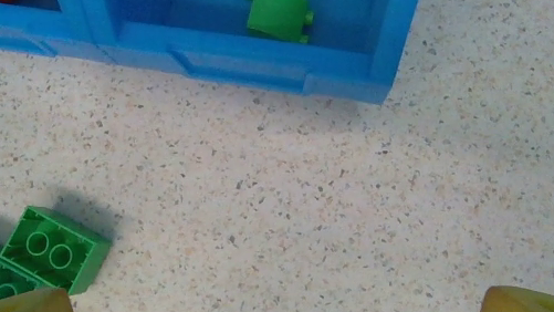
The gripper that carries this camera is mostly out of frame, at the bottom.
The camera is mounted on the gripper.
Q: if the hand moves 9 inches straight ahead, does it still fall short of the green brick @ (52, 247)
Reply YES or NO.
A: NO
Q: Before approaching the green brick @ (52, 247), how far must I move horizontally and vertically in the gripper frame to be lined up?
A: Move the gripper 4.8 inches to the left and 3.3 inches down.
